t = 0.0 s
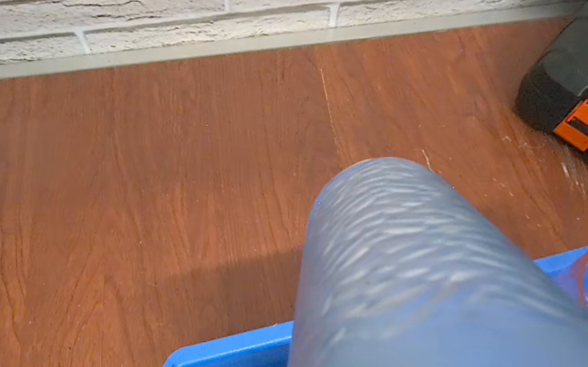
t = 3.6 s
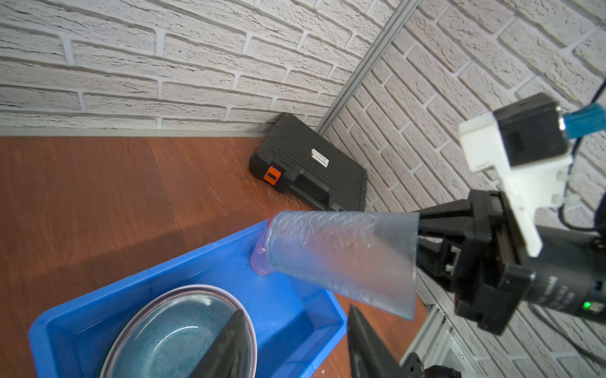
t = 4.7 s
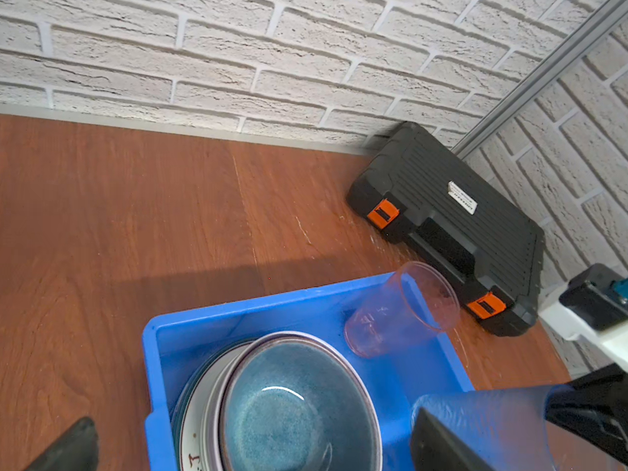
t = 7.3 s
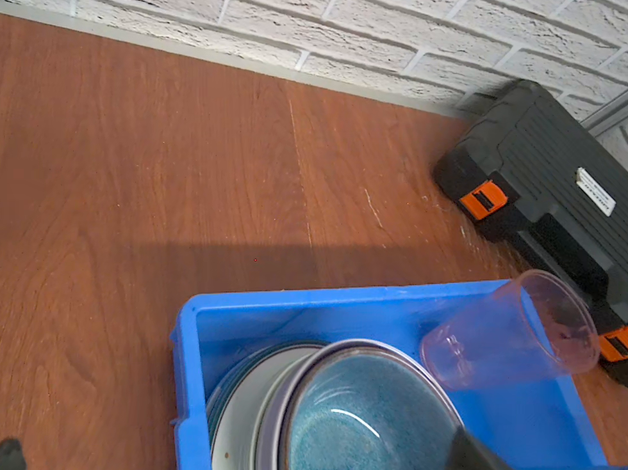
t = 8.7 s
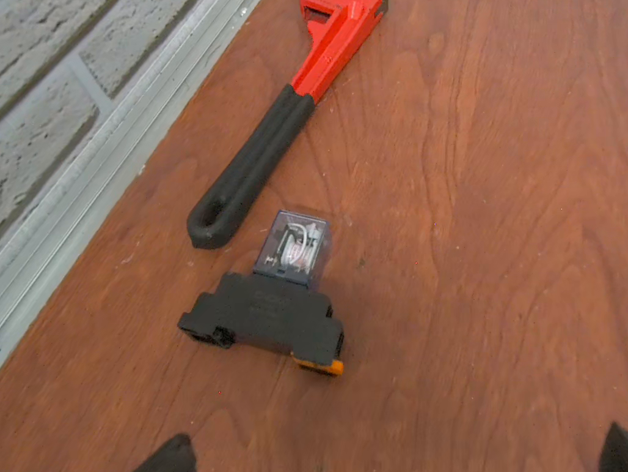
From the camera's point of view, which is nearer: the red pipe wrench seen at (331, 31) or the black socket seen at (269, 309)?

the black socket

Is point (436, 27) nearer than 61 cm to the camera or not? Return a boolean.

true

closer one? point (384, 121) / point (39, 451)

point (39, 451)

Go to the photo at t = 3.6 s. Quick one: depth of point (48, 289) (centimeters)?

30.4 cm

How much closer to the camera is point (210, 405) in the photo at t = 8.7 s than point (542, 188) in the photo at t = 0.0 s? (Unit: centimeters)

27.3 cm

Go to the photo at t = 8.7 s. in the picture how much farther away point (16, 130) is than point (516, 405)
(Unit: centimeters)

11.7 cm

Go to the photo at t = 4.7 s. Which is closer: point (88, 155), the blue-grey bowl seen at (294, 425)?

the blue-grey bowl seen at (294, 425)

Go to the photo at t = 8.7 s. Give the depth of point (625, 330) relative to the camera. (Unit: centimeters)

18.5 cm

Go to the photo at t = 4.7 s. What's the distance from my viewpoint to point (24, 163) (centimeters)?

39.5 cm

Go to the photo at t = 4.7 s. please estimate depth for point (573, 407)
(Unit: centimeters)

31.3 cm

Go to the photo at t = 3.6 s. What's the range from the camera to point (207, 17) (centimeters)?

42.3 cm

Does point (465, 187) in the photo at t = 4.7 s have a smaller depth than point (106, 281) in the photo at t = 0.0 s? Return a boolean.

false

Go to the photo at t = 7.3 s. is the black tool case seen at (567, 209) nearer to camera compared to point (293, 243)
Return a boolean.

false

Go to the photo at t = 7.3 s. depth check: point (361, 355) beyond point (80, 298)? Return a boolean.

false

